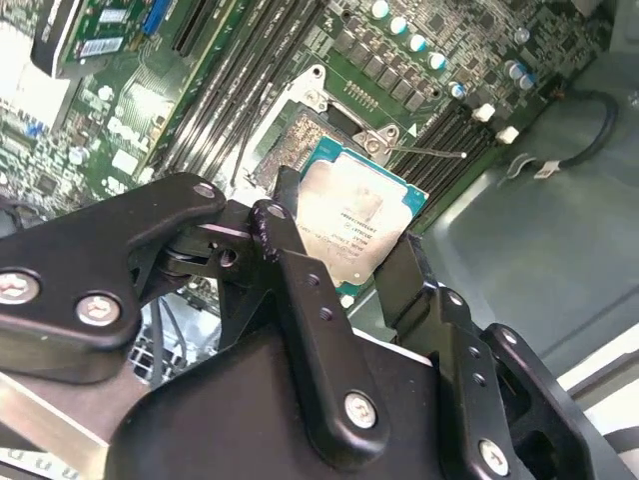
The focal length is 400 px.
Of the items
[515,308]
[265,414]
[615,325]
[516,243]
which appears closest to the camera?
[265,414]

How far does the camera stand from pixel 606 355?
0.12 metres

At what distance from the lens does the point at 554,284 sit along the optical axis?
168 millimetres

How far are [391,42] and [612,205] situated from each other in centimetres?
13.6

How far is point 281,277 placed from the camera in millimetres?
84

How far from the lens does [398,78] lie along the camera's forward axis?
224 mm

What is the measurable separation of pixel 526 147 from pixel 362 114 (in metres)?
0.10

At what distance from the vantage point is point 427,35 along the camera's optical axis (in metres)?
0.21

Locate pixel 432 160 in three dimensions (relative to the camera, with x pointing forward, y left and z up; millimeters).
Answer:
(246, -71, 48)

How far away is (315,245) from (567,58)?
0.625ft

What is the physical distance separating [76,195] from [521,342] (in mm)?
274

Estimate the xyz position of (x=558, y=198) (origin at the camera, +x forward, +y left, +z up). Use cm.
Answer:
(19.4, -11.9, 1.9)

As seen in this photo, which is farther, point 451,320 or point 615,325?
point 615,325

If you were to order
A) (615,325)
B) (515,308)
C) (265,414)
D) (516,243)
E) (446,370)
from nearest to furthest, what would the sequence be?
(265,414) → (446,370) → (615,325) → (515,308) → (516,243)

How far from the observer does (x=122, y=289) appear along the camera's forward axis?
66 millimetres

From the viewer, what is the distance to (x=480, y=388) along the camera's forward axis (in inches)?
3.26

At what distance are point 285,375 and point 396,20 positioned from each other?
19.7cm

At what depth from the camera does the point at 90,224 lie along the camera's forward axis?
75mm

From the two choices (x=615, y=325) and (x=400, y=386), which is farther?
(x=615, y=325)

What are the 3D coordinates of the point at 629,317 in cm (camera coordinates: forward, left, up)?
(12.6, -10.1, -2.6)

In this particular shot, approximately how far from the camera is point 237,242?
0.341 ft

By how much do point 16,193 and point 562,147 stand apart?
33.7 cm

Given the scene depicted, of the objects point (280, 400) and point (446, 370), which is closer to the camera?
point (280, 400)
